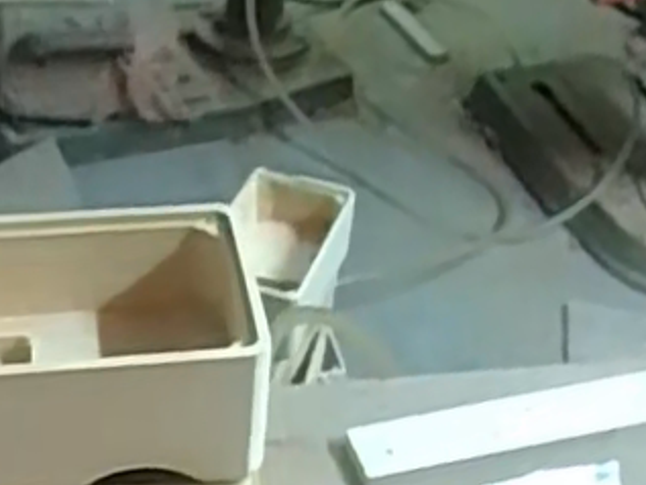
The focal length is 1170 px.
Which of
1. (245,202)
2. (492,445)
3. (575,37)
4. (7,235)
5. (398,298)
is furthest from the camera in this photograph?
(575,37)

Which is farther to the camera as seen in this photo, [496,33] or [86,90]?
[496,33]

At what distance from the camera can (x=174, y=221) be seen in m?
0.375

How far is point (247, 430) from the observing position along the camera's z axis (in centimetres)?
34.4

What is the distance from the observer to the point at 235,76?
4.379 feet

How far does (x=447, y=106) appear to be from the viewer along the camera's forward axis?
1.445 meters

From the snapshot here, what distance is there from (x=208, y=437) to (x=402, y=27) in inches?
51.13

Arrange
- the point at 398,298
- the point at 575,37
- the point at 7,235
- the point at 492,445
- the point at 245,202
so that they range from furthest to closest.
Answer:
the point at 575,37 → the point at 398,298 → the point at 245,202 → the point at 492,445 → the point at 7,235

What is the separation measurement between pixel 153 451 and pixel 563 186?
3.111ft

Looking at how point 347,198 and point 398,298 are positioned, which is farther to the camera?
point 398,298

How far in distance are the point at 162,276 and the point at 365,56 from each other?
1.155m

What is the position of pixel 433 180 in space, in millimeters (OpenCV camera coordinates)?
(121, -68, 1305)

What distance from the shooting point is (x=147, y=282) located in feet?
1.257

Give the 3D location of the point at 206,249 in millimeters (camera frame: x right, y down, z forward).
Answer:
(-37, 2, 376)

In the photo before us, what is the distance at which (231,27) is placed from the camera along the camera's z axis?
1381 millimetres

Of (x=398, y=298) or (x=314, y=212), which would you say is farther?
(x=398, y=298)

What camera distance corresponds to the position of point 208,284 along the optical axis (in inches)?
15.21

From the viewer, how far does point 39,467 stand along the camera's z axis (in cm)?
33.8

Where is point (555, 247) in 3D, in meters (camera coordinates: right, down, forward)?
(0.238, 0.006, 1.215)

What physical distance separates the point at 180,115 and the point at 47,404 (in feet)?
3.392

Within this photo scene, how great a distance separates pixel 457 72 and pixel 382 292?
1.497 ft

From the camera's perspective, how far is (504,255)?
3.948 ft

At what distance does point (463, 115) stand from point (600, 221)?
0.281 metres
